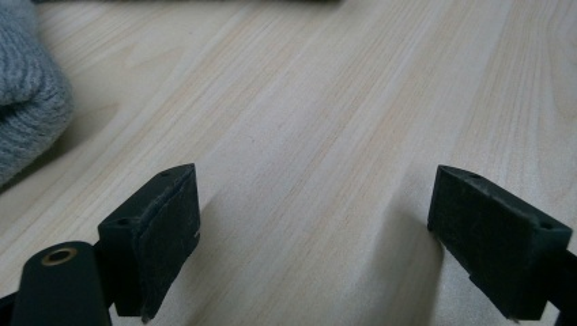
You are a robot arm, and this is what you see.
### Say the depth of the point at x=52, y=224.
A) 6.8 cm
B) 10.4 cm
B

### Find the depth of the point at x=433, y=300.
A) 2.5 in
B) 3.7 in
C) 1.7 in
B

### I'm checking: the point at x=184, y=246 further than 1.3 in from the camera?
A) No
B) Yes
B

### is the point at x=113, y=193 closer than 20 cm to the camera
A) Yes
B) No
A

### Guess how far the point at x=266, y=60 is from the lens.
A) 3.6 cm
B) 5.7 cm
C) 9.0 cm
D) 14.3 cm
D

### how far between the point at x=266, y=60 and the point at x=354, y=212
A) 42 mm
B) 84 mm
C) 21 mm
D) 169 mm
B

